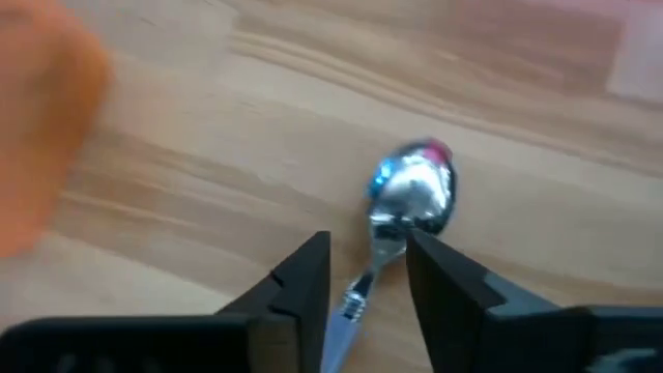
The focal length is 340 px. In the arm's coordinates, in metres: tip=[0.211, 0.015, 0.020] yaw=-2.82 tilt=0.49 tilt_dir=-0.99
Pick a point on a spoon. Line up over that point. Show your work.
Spoon: pixel (410, 192)
Going straight down, the gripper lands at: (373, 240)
Error right in the image ≈ 0.016 m
Error up in the image ≈ 0.020 m
Image right, in the arm's axes = (cos(yaw), sin(yaw)) = (cos(-2.82), sin(-2.82)) = (-0.949, -0.316)
Image up, in the arm's axes = (-sin(yaw), cos(yaw)) = (0.316, -0.949)
Move = error right × image right + error up × image up = 0.016 × (-0.949, -0.316) + 0.020 × (0.316, -0.949) = (-0.009, -0.024) m
Target = tip + move = (0.211, 0.015) + (-0.009, -0.024) = (0.202, -0.009) m
Length of the move = √((-0.009)² + (-0.024)²) = 0.026 m
Lined up before moving (within 0.02 m)? 0.026 ≥ 0.02, so no
